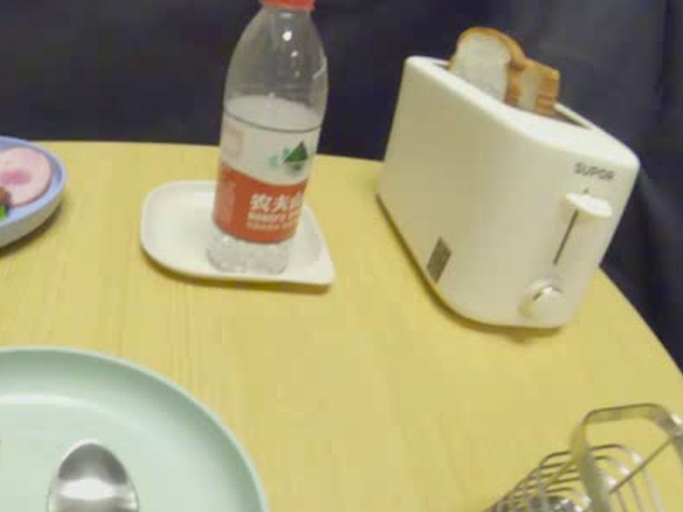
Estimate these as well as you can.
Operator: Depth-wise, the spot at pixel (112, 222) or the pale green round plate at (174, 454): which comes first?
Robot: the pale green round plate at (174, 454)
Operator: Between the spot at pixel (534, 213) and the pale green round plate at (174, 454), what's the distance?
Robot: 0.277 m
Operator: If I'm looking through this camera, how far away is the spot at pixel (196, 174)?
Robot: 0.522 m
